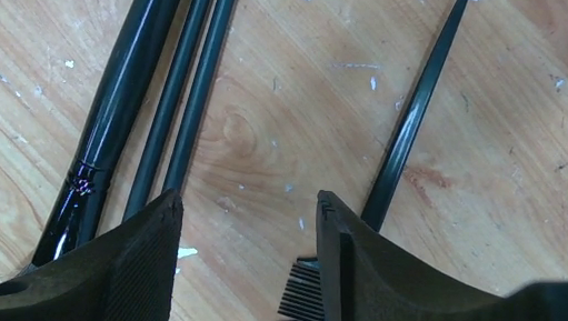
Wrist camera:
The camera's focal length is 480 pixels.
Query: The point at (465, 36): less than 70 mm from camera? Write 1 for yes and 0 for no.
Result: 0
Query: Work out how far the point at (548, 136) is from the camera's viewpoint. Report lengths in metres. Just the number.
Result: 0.159
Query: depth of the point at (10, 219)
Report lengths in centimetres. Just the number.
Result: 17.3
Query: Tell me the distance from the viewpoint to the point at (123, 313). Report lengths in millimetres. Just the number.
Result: 87
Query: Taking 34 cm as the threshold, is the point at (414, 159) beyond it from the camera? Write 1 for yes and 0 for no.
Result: 0
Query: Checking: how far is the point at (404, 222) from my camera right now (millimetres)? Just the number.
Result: 170
